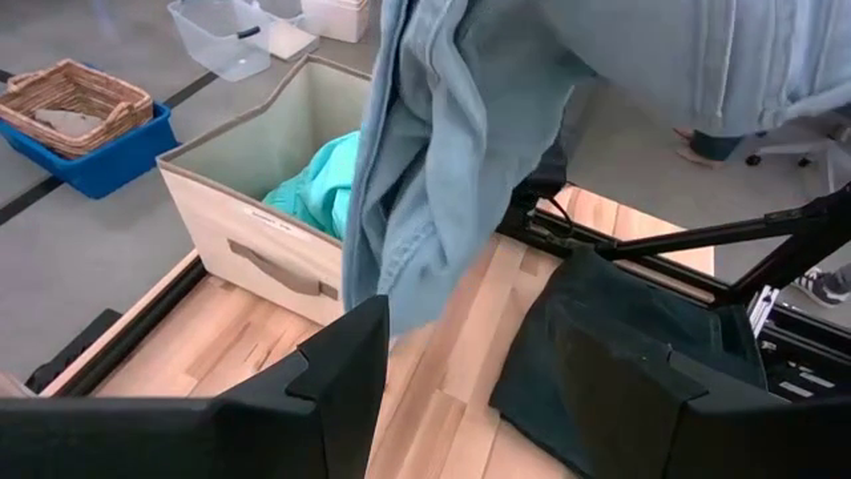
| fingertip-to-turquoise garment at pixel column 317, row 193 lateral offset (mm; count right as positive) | -134 |
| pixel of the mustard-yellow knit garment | No mustard-yellow knit garment in this image. |
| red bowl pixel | Red bowl not visible. |
